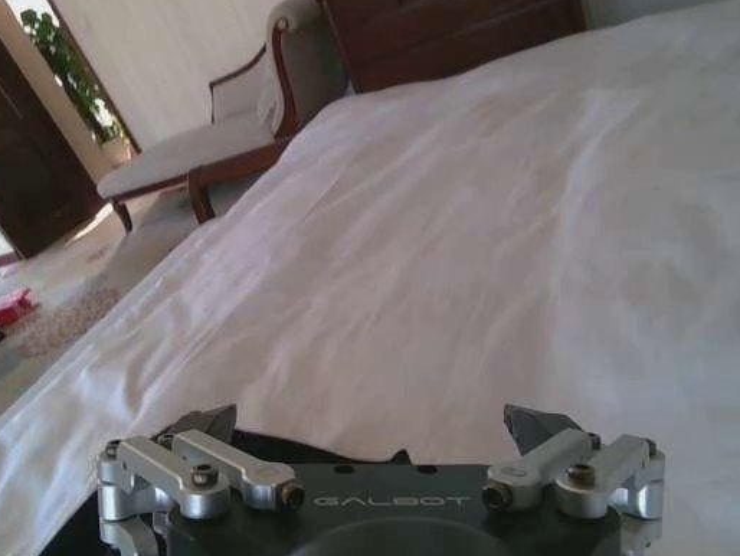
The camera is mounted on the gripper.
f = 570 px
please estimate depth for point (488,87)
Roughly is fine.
1082 millimetres
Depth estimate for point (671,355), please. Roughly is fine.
396 millimetres
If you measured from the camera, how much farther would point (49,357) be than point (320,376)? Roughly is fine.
1915 millimetres
